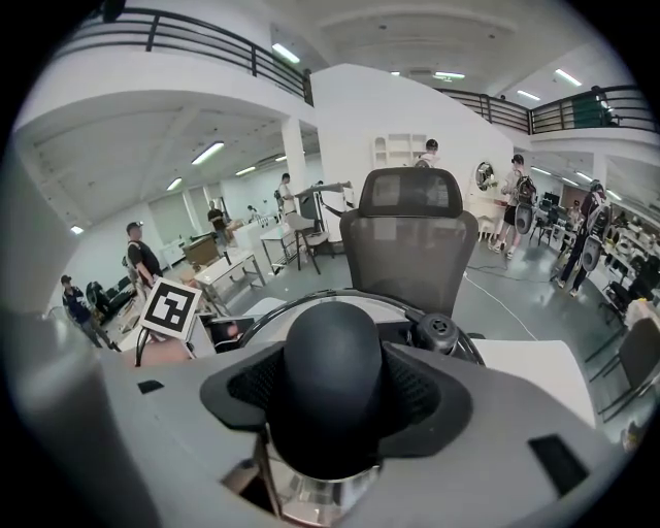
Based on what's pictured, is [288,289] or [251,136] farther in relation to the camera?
[251,136]

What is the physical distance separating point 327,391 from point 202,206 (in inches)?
286.31

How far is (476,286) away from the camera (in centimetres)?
149.4

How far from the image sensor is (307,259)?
8.865ft

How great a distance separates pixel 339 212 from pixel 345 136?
1.951 m

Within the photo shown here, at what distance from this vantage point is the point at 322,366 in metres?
0.073

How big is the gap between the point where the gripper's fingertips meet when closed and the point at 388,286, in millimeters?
557

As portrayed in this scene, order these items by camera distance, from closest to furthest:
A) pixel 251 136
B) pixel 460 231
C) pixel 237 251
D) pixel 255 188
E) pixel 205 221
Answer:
pixel 460 231
pixel 237 251
pixel 251 136
pixel 205 221
pixel 255 188

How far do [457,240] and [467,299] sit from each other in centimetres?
141.6

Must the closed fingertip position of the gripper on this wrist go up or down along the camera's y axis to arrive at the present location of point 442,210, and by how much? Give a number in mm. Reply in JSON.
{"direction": "up", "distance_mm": 242}

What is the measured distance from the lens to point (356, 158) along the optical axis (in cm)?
288.5

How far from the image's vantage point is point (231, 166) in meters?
4.550

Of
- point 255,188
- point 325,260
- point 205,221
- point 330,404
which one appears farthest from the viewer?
point 255,188

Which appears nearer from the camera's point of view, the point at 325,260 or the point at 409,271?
the point at 409,271

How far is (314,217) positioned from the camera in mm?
2408

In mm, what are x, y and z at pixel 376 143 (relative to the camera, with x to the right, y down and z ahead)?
(829, -2385, 2516)

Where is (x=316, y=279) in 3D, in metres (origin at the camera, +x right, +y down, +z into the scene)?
(-0.253, 0.187, 2.176)

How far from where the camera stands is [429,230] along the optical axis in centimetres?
50.5

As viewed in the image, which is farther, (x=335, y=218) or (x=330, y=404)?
(x=335, y=218)

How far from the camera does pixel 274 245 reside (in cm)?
309.3

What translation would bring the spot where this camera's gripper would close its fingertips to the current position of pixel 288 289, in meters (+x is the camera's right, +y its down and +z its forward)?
(-0.623, 0.257, 1.980)

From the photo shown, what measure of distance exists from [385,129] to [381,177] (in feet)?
10.341

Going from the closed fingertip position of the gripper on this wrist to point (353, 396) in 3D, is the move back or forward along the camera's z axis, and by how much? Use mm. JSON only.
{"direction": "back", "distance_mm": 39}

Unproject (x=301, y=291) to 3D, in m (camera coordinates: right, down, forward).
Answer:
(-0.426, 0.324, 2.013)

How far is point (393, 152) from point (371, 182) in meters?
2.938

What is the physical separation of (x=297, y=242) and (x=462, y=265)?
6.251ft

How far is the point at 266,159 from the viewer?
5.229 metres
